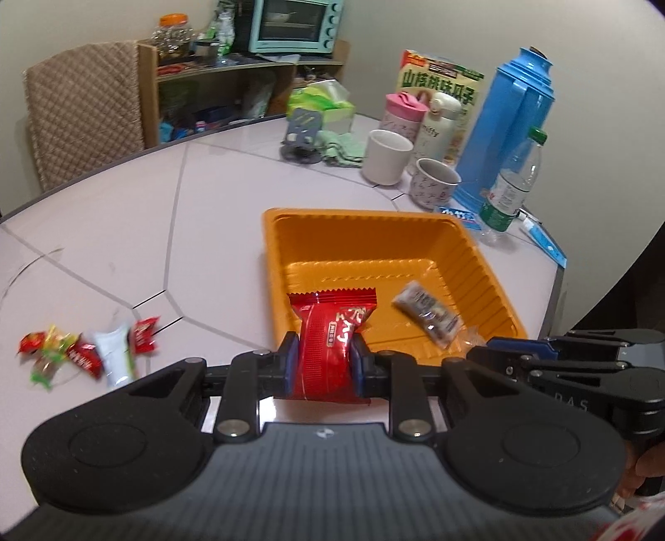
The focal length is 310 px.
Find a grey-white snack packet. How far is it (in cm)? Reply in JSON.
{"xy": [428, 316], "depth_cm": 34.8}
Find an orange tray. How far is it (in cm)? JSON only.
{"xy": [274, 266], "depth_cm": 30.0}
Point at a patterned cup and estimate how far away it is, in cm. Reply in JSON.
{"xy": [434, 183], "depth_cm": 49.7}
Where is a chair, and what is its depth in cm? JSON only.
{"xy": [83, 108], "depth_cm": 72.1}
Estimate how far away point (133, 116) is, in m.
0.882
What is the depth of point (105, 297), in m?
0.305
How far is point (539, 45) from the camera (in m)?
0.696
